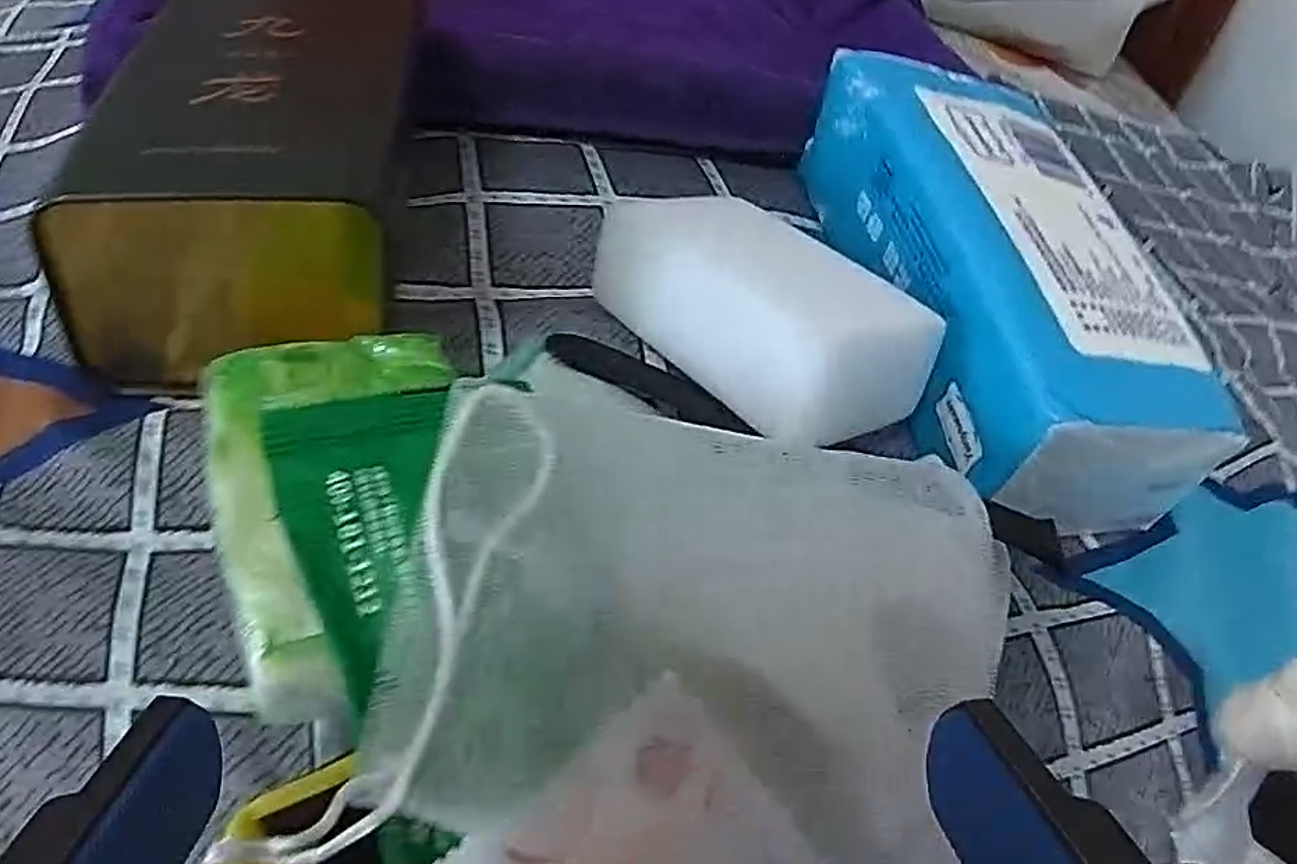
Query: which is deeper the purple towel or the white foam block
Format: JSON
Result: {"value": "purple towel"}
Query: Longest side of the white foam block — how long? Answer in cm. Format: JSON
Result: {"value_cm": 9.1}
